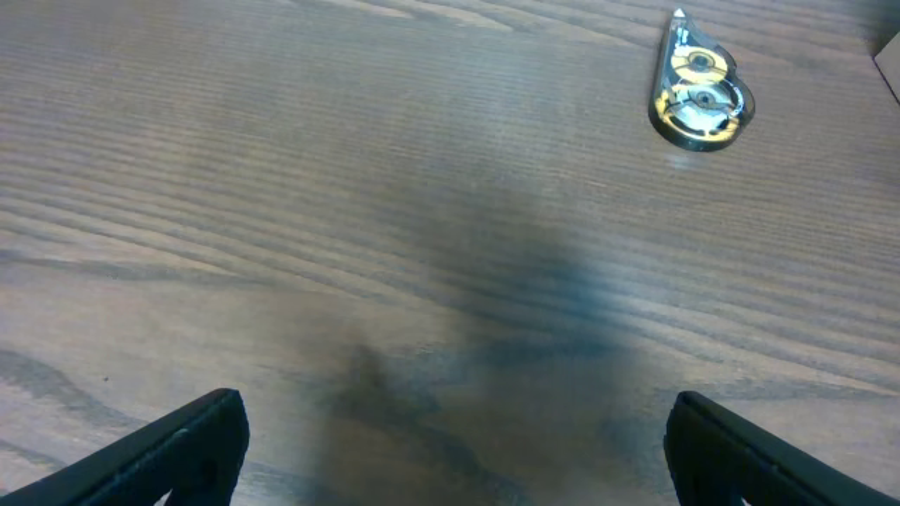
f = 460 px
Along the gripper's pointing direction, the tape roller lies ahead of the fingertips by 16.5 cm.
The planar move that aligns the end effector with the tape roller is 12.3 cm to the right and 4.2 cm up.
